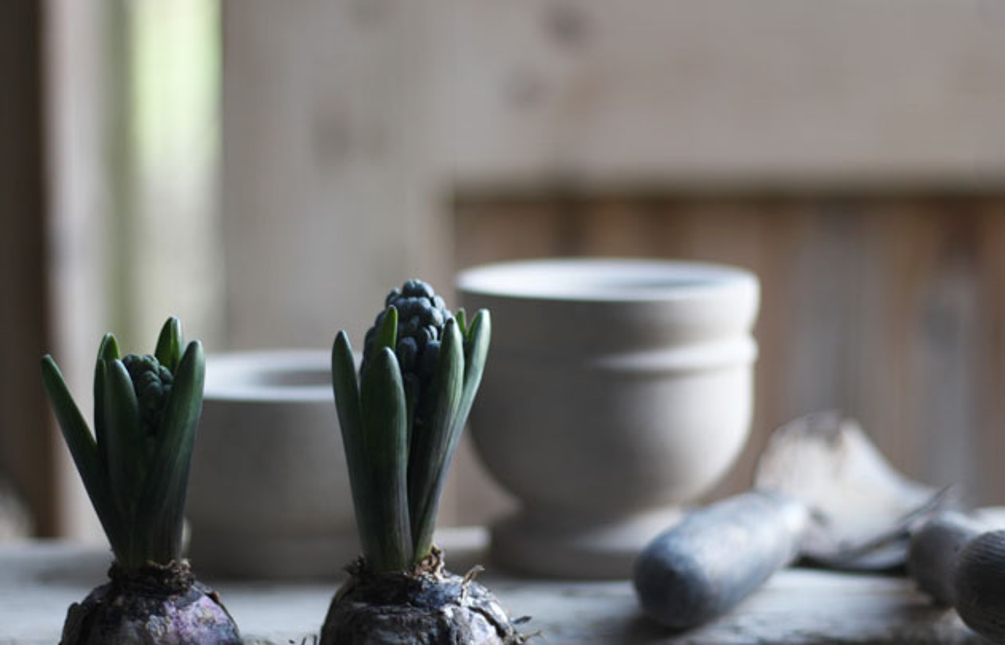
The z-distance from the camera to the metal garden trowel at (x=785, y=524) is 88 centimeters.
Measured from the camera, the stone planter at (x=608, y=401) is 86 centimeters away.
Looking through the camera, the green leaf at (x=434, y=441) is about 72 centimeters away.
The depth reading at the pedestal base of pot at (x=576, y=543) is 89 centimeters.
